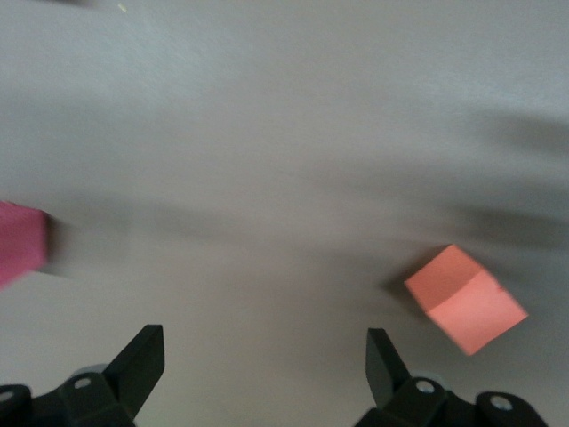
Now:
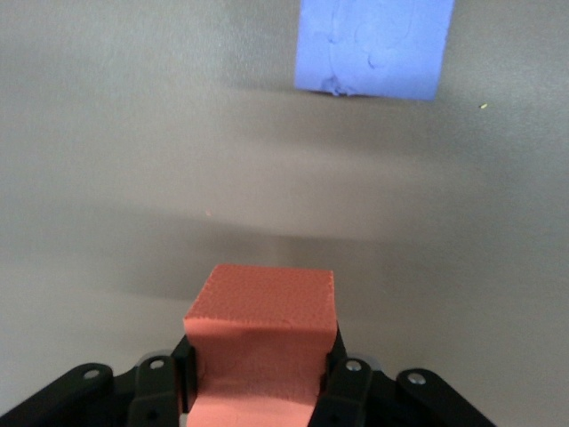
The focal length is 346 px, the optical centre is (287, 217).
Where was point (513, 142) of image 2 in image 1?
[148, 35]
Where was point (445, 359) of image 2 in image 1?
[143, 223]
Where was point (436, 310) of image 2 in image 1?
[126, 176]
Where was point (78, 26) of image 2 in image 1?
out of view
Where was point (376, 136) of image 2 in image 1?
[50, 25]
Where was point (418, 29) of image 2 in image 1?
out of view
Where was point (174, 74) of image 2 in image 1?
out of view
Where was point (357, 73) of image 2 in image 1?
out of view
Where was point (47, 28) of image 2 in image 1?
out of view
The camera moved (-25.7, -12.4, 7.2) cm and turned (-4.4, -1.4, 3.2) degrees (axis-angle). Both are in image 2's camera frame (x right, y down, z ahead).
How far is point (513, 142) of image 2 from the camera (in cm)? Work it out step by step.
In image 1: (148, 35)
Lens distortion: small
With the camera's turn undone = (148, 35) rotated by (4.4, 1.4, -3.2) degrees = (141, 10)
Parallax in x = 141 - 513 = -372 px
Pixels from centre = 141 - 287 = -146 px
Depth = (focal length * move right - pixels from centre * move ahead) / parallax = (346 * (-25.7) - (-146) * 7.2) / (-372) = (-8892.2 - (-1051.2)) / (-372) = -7841 / (-372) = 21.1 cm
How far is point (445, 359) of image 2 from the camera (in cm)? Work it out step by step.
In image 1: (143, 223)
Lens distortion: small
With the camera's turn undone = (143, 223) rotated by (4.4, 1.4, -3.2) degrees = (153, 204)
Parallax in x = 153 - 445 = -292 px
Pixels from centre = 153 - 287 = -134 px
Depth = (focal length * move right - pixels from centre * move ahead) / parallax = (346 * (-25.7) - (-134) * 7.2) / (-292) = (-8892.2 - (-964.8)) / (-292) = -7927.4 / (-292) = 27.1 cm
